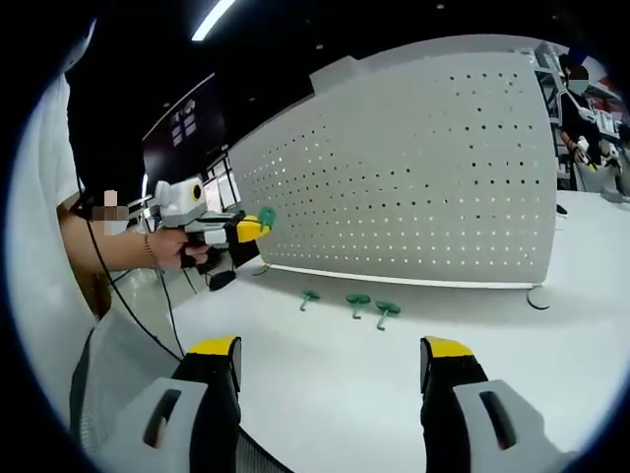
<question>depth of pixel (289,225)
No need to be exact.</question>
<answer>The camera is 49 cm from pixel (289,225).</answer>
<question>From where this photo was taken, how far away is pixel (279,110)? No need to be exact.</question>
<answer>344 cm or so.</answer>
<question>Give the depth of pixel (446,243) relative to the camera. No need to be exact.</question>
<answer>About 30 cm.</answer>
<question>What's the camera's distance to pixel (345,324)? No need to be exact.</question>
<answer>32 cm from the camera.</answer>
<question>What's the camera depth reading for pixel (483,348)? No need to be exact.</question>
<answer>Estimated at 18 cm.</answer>
